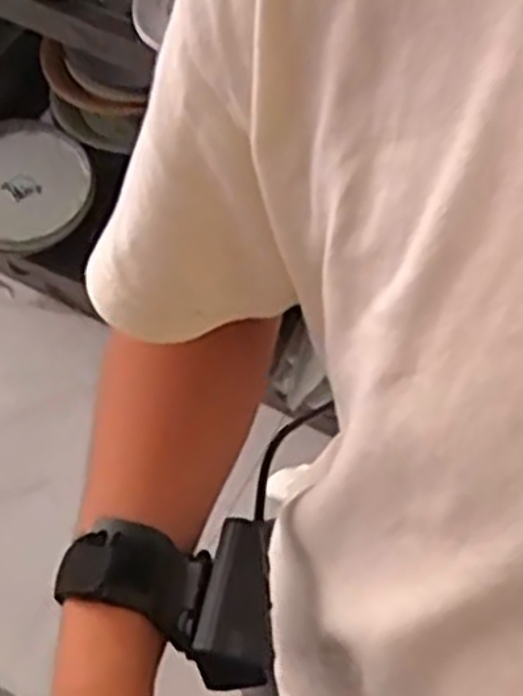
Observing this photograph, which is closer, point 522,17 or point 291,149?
point 522,17

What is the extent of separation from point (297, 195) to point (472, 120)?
7.3 cm

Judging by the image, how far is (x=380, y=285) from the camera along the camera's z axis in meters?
0.263

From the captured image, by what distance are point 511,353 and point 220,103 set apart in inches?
4.45

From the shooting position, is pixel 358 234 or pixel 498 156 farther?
pixel 358 234

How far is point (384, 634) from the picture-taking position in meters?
0.354

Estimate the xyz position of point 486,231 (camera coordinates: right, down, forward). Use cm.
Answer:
(5.4, -2.8, 22.8)

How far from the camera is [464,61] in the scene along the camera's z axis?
22.0 cm

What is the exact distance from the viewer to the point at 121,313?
1.163 feet

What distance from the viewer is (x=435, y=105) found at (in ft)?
0.749

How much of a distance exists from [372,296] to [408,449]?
0.049 metres

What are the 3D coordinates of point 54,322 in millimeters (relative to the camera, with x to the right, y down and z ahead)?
(-353, -44, 1565)

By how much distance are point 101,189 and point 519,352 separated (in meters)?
1.401

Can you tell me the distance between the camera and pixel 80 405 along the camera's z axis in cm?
153.2

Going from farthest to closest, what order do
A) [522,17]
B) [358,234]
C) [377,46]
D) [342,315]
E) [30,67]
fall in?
[30,67] → [342,315] → [358,234] → [377,46] → [522,17]

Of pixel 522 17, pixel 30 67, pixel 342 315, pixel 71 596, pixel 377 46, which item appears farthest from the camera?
pixel 30 67

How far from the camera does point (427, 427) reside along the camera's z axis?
268 millimetres

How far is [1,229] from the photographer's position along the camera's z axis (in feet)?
4.864

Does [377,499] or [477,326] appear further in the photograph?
[377,499]

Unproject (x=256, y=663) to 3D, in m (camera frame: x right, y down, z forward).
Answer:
(-0.002, 0.127, 0.372)

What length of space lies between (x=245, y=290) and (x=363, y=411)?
9.1 cm

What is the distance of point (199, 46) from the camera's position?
0.884 feet

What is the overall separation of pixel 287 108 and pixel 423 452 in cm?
10.6
